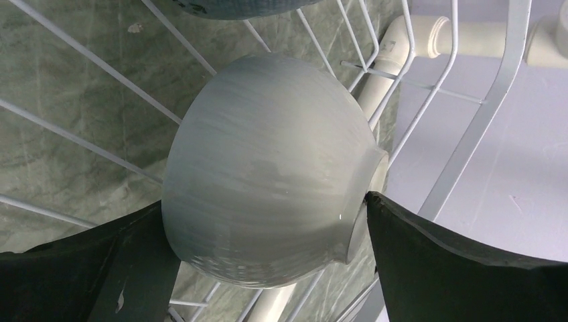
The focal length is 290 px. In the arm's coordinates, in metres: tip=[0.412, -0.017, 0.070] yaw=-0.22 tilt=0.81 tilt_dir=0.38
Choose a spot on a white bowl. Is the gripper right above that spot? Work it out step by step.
White bowl: at (267, 161)
Spot straight below the gripper: (278, 196)
Error right in the picture ≈ -0.026 m
Error up in the picture ≈ 0.037 m
Picture right, in the arm's axes = (cos(yaw), sin(yaw)) = (cos(-0.22), sin(-0.22)) = (0.976, -0.218)
Picture up, in the arm's axes = (-sin(yaw), cos(yaw)) = (0.218, 0.976)
Move = error right × picture right + error up × picture up = -0.026 × (0.976, -0.218) + 0.037 × (0.218, 0.976) = (-0.017, 0.042) m
Goal = tip + move = (0.412, -0.017) + (-0.017, 0.042) = (0.395, 0.025) m
Distance to move = √((-0.017)² + 0.042²) = 0.045 m
Lined up (within 0.02 m)? 0.045 ≥ 0.02, so no
